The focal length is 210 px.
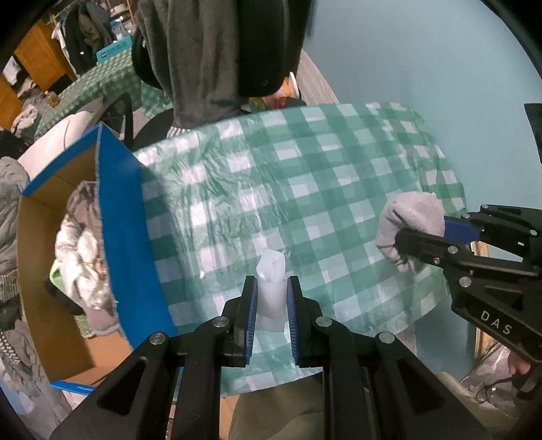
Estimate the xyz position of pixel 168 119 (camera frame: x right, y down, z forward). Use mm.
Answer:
(-329, -355, 546)

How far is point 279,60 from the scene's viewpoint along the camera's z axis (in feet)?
1.145

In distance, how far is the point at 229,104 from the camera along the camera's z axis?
491 mm

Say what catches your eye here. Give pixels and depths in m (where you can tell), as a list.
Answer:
- light blue wall [423,68]
- green checked table [305,190]: 0.274 m

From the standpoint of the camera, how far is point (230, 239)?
25.5cm

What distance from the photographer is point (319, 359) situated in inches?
2.60

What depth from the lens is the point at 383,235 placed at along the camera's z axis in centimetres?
13.6

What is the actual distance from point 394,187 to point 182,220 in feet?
1.044

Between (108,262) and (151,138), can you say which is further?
(151,138)

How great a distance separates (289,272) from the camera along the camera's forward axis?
251 mm

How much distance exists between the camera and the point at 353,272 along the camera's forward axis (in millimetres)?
255

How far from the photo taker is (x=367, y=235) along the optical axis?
26.6 centimetres

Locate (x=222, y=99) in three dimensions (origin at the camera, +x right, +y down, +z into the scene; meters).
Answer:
(-0.129, -0.354, 0.477)

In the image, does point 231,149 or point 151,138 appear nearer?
point 231,149

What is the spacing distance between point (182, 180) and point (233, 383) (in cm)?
28.7

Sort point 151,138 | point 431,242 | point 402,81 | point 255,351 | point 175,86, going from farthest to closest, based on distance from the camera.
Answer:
point 151,138 → point 175,86 → point 402,81 → point 255,351 → point 431,242

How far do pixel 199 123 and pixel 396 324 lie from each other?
65.7 centimetres

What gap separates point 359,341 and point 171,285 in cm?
23.6
